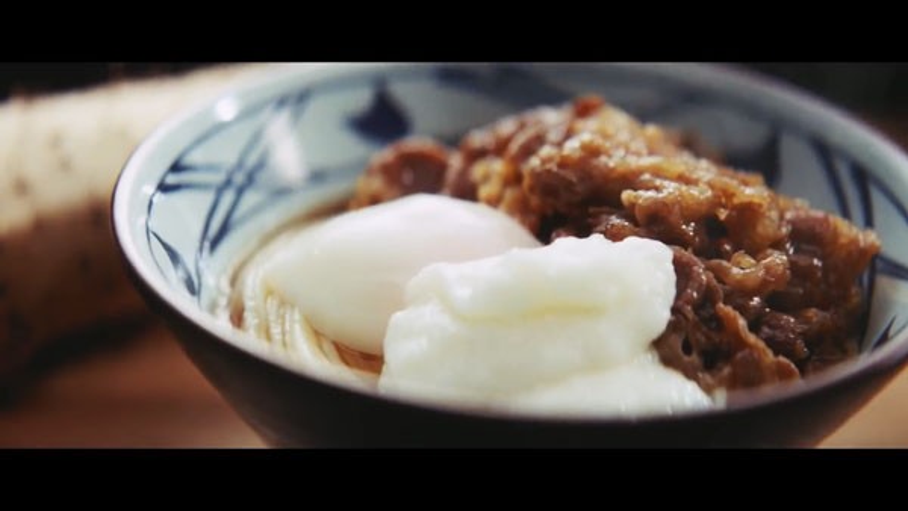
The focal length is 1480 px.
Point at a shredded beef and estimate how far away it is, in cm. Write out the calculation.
Pixel: (678, 201)
Endpoints: (401, 142), (860, 319)
Apparent span = √((860 − 401)² + (319 − 142)²) = 492 px
Real span ≈ 11.0 cm
Depth = focal length × real span ÷ apparent span = 1480 × 11.0 ÷ 492 = 33.1 cm
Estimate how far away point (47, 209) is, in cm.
39.2
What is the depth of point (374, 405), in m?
0.265
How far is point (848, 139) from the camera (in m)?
0.372
